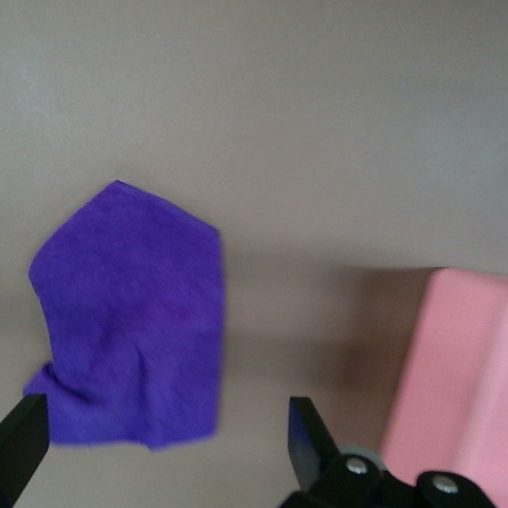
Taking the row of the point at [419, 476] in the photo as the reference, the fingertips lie above it.
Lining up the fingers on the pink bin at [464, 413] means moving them 186 millimeters to the right and 56 millimeters down.
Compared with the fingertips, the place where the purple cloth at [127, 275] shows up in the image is higher.
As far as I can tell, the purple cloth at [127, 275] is 331 millimeters from the camera.
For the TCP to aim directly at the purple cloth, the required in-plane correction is 46 millimeters to the left and 24 millimeters up.
